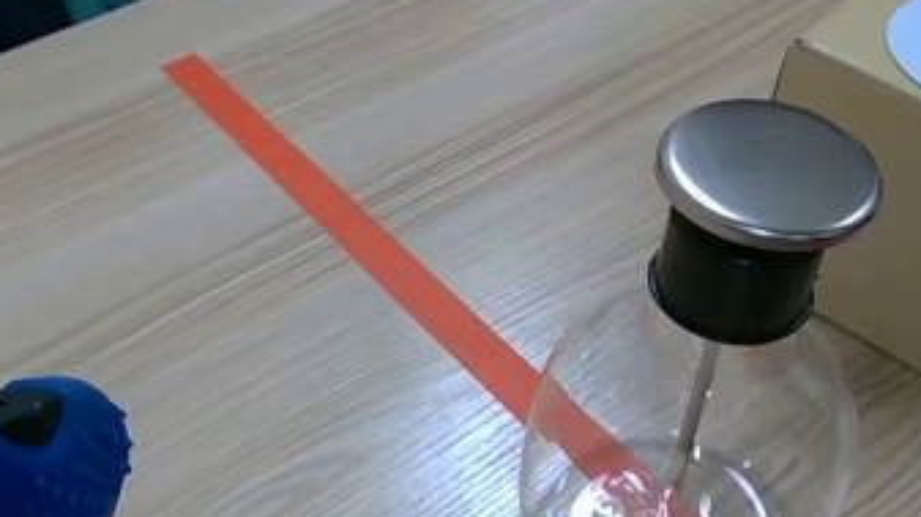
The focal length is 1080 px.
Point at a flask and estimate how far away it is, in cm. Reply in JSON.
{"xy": [692, 411], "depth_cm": 27.0}
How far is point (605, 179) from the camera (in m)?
0.462
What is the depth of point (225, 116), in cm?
49.3
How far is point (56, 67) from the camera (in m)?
0.521
